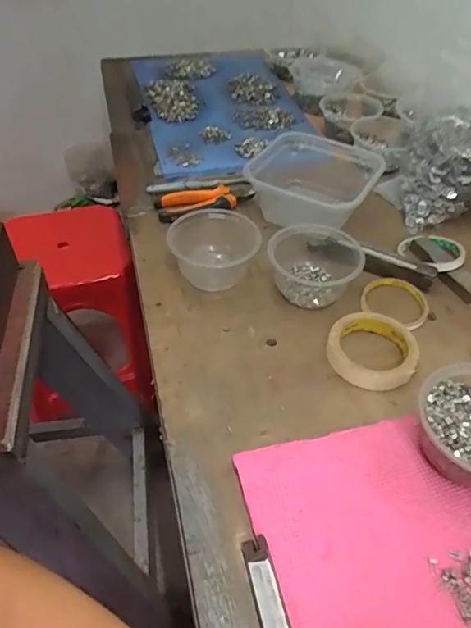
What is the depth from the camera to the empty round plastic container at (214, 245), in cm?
63.1
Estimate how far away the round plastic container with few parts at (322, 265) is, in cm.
61.9
